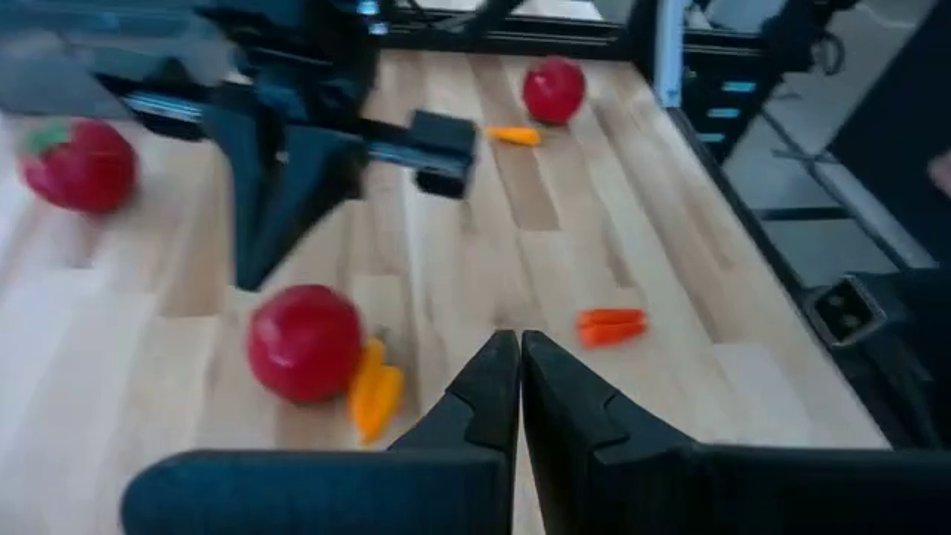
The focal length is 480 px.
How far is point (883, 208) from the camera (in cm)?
184.1
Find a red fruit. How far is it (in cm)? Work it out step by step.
Pixel: (305, 336)
Opposite edges: (303, 286), (303, 401)
Span in pixels = 401 − 286 = 115 px
True span ≈ 6.6 cm
Depth = focal length × true span / span in pixels = 480 × 6.6 / 115 = 27.5 cm
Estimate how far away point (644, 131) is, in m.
0.535
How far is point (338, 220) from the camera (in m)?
0.391
